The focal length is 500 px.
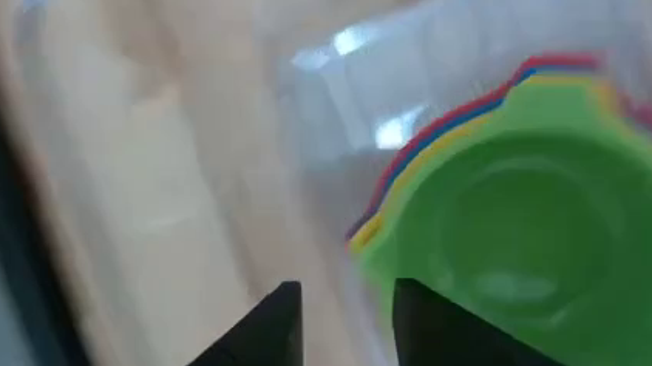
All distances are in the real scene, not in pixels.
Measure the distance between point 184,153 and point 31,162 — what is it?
0.285 ft

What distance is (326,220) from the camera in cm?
19.9

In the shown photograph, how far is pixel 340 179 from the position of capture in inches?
7.70

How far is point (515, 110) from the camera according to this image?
0.114 meters

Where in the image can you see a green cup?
(544, 241)

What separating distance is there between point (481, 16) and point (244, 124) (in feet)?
0.314

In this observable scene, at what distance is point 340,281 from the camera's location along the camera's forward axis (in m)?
0.200

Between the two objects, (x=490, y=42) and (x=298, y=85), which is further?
(x=298, y=85)

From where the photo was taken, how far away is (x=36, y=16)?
22.6cm

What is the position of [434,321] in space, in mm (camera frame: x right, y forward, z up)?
(18, 83, -23)

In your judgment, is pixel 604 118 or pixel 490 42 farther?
pixel 490 42

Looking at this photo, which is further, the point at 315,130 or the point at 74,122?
the point at 74,122

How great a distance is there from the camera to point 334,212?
19.7 cm

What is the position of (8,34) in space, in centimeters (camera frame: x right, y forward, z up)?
(-15.0, 23.2, 7.0)

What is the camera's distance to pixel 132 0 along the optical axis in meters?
0.212

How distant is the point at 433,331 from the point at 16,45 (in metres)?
0.240

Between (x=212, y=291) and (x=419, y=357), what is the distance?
14.9cm

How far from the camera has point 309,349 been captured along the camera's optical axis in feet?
0.681
